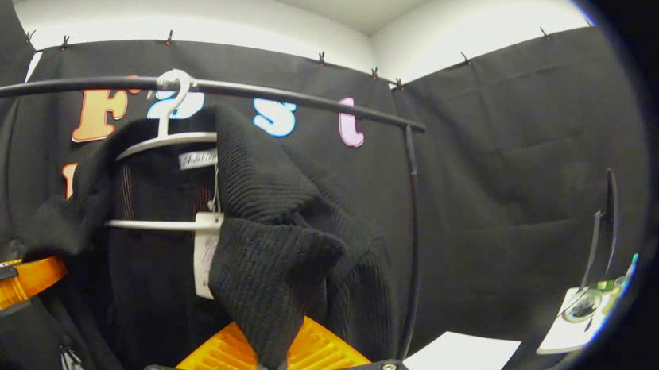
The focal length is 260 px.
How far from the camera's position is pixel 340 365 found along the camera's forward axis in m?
0.08

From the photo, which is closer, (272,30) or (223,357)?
(223,357)

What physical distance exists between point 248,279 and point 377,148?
1463mm

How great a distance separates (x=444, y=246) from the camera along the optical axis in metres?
1.38

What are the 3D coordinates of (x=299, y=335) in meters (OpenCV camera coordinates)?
(-0.010, 0.080, 0.100)

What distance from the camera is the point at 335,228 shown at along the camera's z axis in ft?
0.67

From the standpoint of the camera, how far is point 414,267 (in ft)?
1.52

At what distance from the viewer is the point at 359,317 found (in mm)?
187

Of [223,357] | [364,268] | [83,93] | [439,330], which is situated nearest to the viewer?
[223,357]

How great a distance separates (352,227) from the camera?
212 mm

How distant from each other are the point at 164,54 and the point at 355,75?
1202 millimetres

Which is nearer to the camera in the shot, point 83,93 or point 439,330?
point 83,93

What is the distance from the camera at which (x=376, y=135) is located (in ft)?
4.99

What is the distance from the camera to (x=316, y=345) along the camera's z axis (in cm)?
9.3

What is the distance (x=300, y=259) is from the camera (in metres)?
0.11

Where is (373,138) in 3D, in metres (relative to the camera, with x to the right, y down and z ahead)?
(0.271, -0.311, 1.497)

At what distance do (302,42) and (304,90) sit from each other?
1368mm

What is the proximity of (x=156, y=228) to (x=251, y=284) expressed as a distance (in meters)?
0.17

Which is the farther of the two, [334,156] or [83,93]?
[334,156]

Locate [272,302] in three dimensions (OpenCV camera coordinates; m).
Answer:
(-0.023, 0.061, 0.101)

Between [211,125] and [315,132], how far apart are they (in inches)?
40.24

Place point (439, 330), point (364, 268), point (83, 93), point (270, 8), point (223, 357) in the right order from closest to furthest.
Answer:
1. point (223, 357)
2. point (364, 268)
3. point (83, 93)
4. point (439, 330)
5. point (270, 8)

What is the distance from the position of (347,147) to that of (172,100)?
0.91 metres
